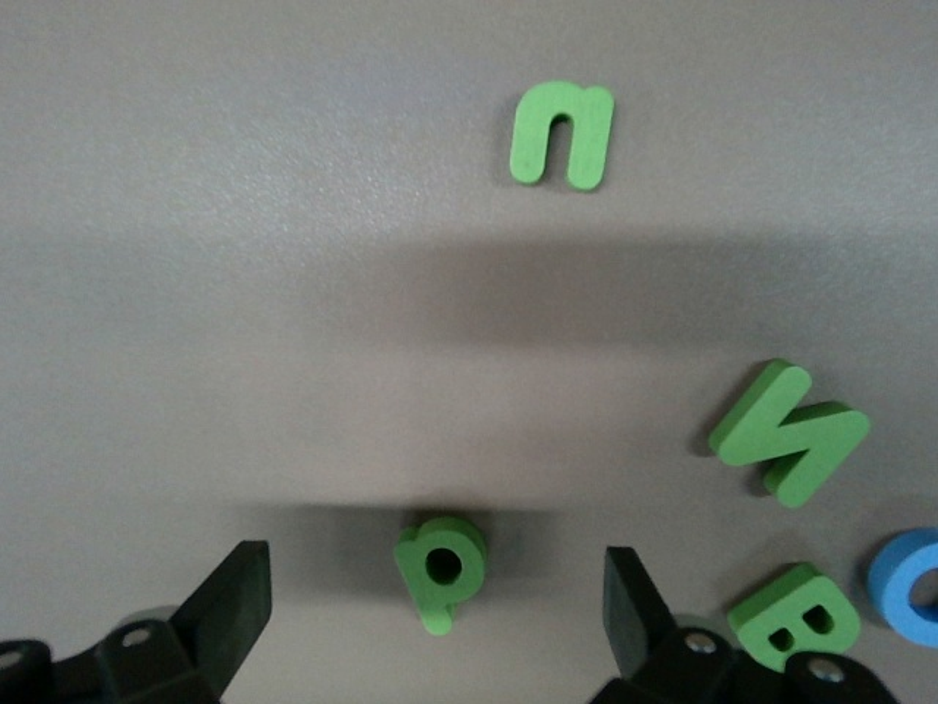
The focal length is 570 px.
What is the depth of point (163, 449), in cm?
16.6
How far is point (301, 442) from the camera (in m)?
0.164
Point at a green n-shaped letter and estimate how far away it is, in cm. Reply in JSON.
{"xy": [812, 439], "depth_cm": 15.0}
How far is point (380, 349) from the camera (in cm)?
15.8
